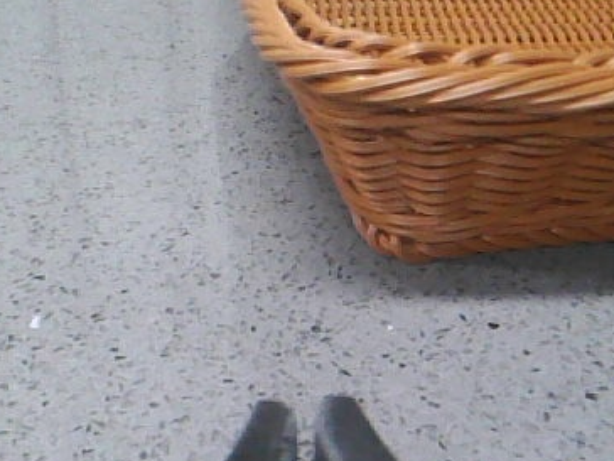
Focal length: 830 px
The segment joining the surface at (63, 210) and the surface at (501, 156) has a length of 0.128 m.
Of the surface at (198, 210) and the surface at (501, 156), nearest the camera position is the surface at (501, 156).
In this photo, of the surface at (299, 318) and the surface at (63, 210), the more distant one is the surface at (63, 210).
